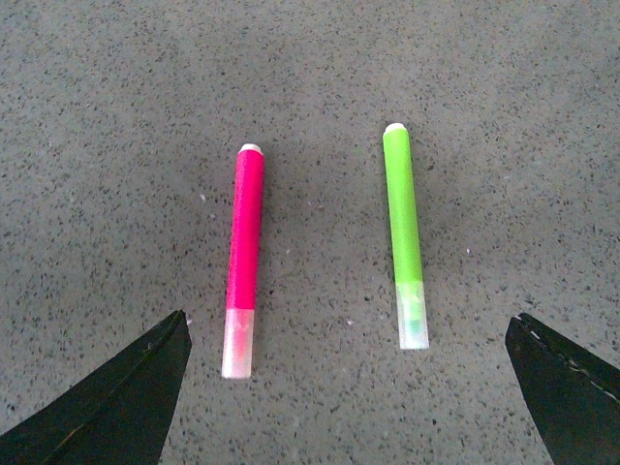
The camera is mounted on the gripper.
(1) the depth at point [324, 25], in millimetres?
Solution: 265 millimetres
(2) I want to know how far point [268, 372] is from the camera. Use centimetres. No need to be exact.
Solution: 20 centimetres
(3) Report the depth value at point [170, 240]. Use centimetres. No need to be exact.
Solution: 22 centimetres
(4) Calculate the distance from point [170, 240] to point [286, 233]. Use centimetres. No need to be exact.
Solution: 7 centimetres
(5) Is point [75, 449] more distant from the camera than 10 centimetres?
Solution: No
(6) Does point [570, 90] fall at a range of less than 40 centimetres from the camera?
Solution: Yes
